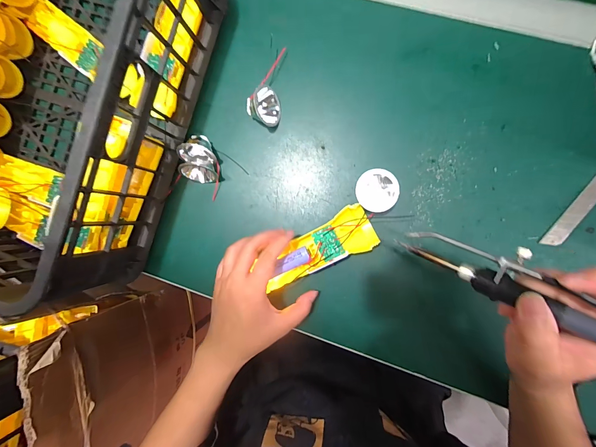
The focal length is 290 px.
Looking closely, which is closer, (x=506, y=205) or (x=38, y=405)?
(x=506, y=205)

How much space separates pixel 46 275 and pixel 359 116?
1.126 feet

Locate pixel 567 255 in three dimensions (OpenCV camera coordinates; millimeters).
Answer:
(290, 34, 314)

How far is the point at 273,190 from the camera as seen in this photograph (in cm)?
35.9

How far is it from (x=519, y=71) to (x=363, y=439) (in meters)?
0.435

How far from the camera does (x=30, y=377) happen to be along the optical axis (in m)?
0.351

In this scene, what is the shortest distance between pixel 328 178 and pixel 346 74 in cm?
12.7

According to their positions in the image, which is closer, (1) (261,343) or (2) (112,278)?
(1) (261,343)

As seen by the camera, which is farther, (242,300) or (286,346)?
(286,346)

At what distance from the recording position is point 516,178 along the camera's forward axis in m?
0.321

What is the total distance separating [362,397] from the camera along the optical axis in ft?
1.177

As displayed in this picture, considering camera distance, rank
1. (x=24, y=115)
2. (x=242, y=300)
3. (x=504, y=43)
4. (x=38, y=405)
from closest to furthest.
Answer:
(x=242, y=300), (x=504, y=43), (x=38, y=405), (x=24, y=115)

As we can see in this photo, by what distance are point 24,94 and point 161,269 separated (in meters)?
0.299

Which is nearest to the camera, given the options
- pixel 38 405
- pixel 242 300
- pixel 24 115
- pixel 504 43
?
pixel 242 300

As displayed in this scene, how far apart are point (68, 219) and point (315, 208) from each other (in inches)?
9.43

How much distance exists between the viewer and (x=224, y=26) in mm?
360

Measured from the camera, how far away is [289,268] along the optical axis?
322mm

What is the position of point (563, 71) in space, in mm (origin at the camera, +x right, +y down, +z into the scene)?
(287, -164, 315)

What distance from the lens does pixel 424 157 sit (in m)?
0.335

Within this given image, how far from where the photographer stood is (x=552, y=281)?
18.8 centimetres

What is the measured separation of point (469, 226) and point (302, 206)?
19.1 centimetres

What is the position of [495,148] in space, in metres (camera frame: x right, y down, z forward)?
(0.219, -0.083, 0.324)

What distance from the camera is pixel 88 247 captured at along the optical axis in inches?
12.16
